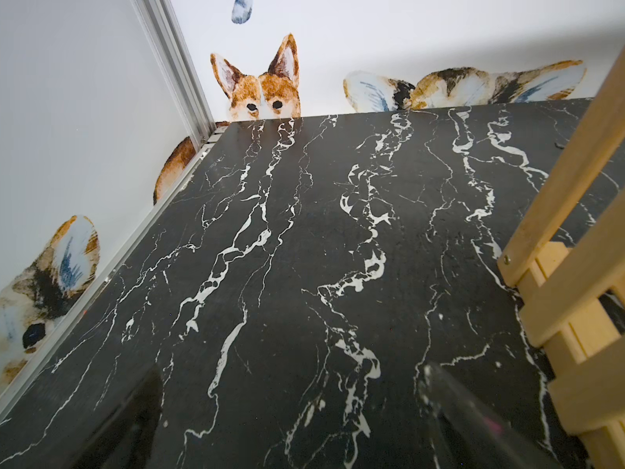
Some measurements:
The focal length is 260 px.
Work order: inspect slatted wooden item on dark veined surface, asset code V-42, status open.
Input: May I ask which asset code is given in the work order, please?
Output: V-42
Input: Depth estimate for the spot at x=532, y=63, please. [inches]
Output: 13.7
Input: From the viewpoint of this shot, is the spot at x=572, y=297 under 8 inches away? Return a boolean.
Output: True
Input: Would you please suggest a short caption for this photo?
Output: Marble-look surface with painted animals behind
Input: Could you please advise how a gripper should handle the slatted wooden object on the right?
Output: Grip one of its wooden slats gently but firmly, and lift slowly so it doesn't scrape the surface.
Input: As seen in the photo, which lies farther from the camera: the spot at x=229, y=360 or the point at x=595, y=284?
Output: spot at x=229, y=360
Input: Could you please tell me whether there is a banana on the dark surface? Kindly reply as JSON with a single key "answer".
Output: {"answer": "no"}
